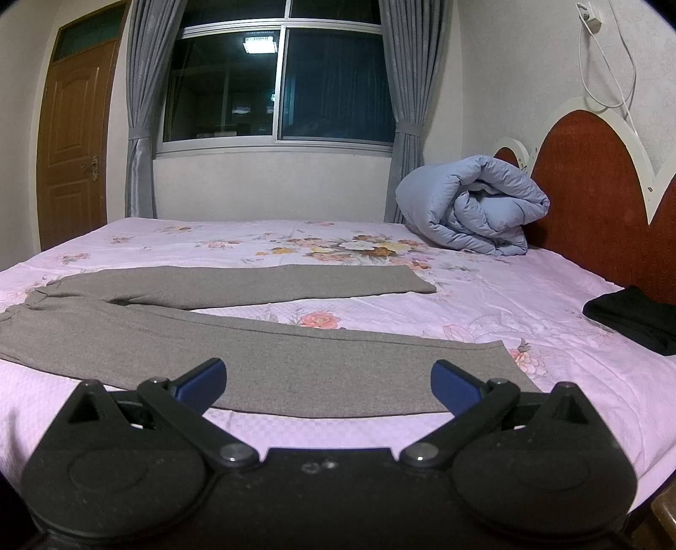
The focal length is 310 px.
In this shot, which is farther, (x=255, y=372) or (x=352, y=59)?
(x=352, y=59)

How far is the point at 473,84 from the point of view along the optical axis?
153.2 centimetres

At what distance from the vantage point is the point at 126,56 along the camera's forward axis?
1.361 metres

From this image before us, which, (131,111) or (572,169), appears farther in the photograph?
(131,111)

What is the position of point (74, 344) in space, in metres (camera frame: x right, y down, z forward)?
(-0.355, 0.076, 0.313)

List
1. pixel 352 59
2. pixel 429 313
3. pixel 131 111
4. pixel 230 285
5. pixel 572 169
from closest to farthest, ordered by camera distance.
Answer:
pixel 429 313
pixel 230 285
pixel 572 169
pixel 131 111
pixel 352 59

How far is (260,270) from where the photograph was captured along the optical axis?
2.125 feet

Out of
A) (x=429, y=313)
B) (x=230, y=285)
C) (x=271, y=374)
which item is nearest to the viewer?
(x=271, y=374)

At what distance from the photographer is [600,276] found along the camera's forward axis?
28.13 inches

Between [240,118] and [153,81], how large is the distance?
65.5 cm

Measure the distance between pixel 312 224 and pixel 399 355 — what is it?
103.0cm

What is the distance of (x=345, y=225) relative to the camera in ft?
4.407

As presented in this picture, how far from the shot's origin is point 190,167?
1740mm

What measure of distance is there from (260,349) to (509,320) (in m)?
0.416

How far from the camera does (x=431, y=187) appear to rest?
0.949 metres

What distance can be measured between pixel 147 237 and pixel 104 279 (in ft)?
1.941

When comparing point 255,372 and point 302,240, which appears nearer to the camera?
point 255,372

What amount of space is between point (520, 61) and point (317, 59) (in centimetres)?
125.6

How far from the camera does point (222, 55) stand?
1.562 meters

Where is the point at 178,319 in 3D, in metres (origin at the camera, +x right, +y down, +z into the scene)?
(-0.227, 0.045, 0.418)

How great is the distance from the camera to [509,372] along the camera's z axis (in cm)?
33.5

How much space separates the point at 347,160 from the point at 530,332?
1.658 meters

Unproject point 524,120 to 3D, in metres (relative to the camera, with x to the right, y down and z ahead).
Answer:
(0.894, -0.790, 1.118)
